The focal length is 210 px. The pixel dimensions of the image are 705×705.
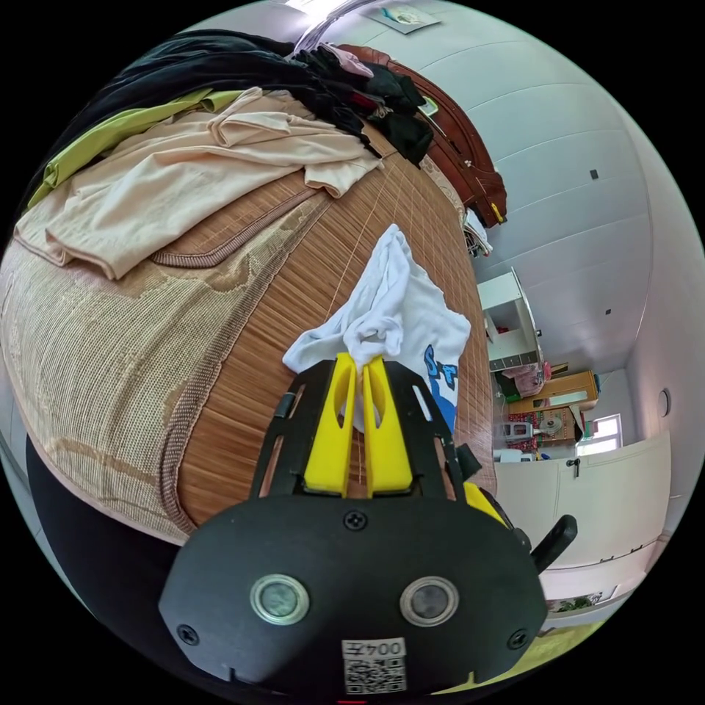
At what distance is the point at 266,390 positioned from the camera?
229mm

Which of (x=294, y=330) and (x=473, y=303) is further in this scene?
(x=473, y=303)

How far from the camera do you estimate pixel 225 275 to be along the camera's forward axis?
0.224 metres

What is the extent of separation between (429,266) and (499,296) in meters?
2.418

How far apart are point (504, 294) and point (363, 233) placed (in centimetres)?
280.1

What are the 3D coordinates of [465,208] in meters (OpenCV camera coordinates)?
(1.476, -2.062, 2.145)

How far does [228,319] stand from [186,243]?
0.126 m

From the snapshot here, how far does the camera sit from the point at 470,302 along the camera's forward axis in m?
1.057

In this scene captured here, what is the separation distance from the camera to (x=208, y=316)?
0.649 ft

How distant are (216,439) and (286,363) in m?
0.122

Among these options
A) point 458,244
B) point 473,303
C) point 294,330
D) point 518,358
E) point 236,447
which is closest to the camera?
point 236,447

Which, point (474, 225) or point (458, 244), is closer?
point (458, 244)

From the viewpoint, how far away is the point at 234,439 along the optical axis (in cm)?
18.6

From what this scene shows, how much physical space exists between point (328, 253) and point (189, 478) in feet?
1.346

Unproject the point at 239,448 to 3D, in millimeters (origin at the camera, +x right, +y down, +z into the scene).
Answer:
(-125, 93, 187)

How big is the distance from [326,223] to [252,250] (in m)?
0.205

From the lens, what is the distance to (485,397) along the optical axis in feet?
2.841

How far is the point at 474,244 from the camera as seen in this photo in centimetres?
228.0

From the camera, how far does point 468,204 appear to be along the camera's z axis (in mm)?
2074

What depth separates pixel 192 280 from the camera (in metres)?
0.187

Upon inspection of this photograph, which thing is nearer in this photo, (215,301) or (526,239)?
(215,301)

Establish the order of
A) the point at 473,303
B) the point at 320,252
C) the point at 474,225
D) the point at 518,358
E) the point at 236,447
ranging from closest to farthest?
1. the point at 236,447
2. the point at 320,252
3. the point at 473,303
4. the point at 474,225
5. the point at 518,358

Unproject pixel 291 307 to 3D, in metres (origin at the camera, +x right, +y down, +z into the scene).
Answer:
(-0.097, -0.078, 0.290)
